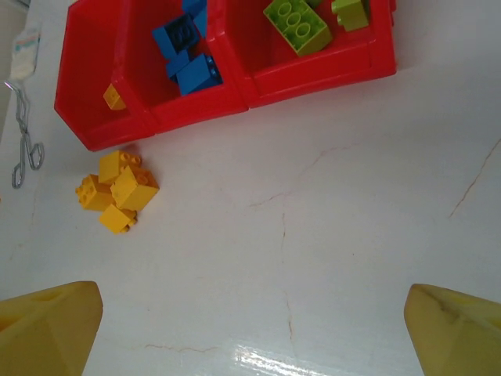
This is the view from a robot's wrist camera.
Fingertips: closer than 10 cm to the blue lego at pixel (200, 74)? No
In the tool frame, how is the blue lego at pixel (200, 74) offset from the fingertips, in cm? Left 5.2 cm, up 3.6 cm and forward 25.2 cm
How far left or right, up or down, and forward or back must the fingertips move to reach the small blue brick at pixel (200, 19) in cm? Left 5.4 cm, up 8.5 cm and forward 29.3 cm
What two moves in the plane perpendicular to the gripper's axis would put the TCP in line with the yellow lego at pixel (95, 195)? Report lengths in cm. Left 18.4 cm and down 9.7 cm
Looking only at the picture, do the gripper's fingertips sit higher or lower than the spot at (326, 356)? Higher
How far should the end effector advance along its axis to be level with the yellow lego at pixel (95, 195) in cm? 24.6 cm
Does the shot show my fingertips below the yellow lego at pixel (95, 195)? Yes
